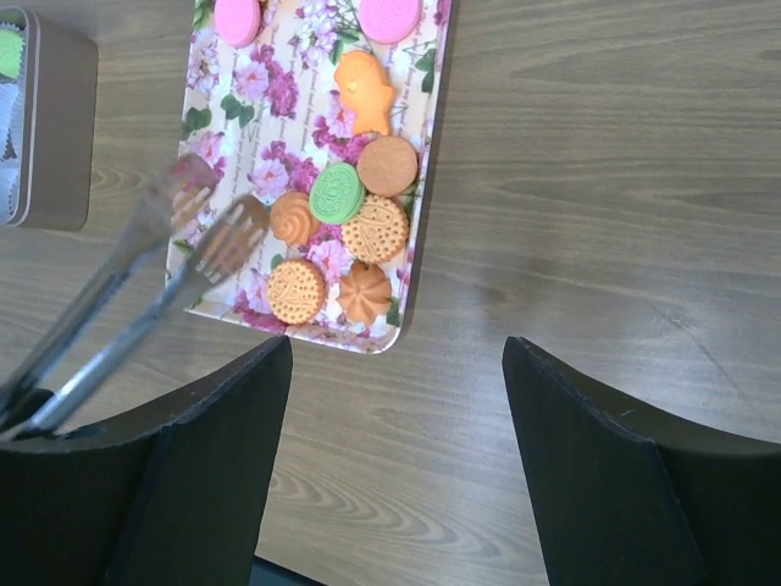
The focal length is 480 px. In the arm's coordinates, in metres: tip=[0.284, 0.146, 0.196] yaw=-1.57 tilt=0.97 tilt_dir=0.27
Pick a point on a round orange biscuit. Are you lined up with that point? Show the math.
Round orange biscuit: pixel (388, 159)
Going straight down, the gripper lands at: (495, 328)
Offset right in the picture ≈ -0.066 m
Offset up in the picture ≈ 0.115 m
Picture right, in the arm's axes = (cos(yaw), sin(yaw)) = (cos(-1.57), sin(-1.57)) = (0.001, -1.000)
Picture up, in the arm's axes = (-sin(yaw), cos(yaw)) = (1.000, 0.001)
Move = offset right × picture right + offset up × picture up = -0.066 × (0.001, -1.000) + 0.115 × (1.000, 0.001) = (0.115, 0.066) m
Target = tip + move = (0.284, 0.146) + (0.115, 0.066) = (0.399, 0.212) m
Distance to move = √(0.115² + 0.066²) = 0.133 m
Lined up (within 0.02 m)? 0.133 ≥ 0.02, so no
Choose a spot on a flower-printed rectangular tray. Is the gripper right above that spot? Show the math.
Flower-printed rectangular tray: pixel (266, 121)
Going straight down, the gripper lands at: (495, 328)
Offset right in the picture ≈ -0.171 m
Offset up in the picture ≈ 0.160 m
Picture right, in the arm's axes = (cos(yaw), sin(yaw)) = (cos(-1.57), sin(-1.57)) = (0.001, -1.000)
Picture up, in the arm's axes = (-sin(yaw), cos(yaw)) = (1.000, 0.001)
Move = offset right × picture right + offset up × picture up = -0.171 × (0.001, -1.000) + 0.160 × (1.000, 0.001) = (0.160, 0.171) m
Target = tip + move = (0.284, 0.146) + (0.160, 0.171) = (0.444, 0.317) m
Distance to move = √(0.160² + 0.171²) = 0.234 m
Lined up (within 0.02 m)? 0.234 ≥ 0.02, so no
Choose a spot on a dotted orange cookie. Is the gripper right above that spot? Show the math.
Dotted orange cookie: pixel (375, 235)
Going straight down, the gripper lands at: (495, 328)
Offset right in the picture ≈ -0.078 m
Offset up in the picture ≈ 0.065 m
Picture right, in the arm's axes = (cos(yaw), sin(yaw)) = (cos(-1.57), sin(-1.57)) = (0.001, -1.000)
Picture up, in the arm's axes = (-sin(yaw), cos(yaw)) = (1.000, 0.001)
Move = offset right × picture right + offset up × picture up = -0.078 × (0.001, -1.000) + 0.065 × (1.000, 0.001) = (0.065, 0.078) m
Target = tip + move = (0.284, 0.146) + (0.065, 0.078) = (0.349, 0.224) m
Distance to move = √(0.065² + 0.078²) = 0.102 m
Lined up (within 0.02 m)? 0.102 ≥ 0.02, so no
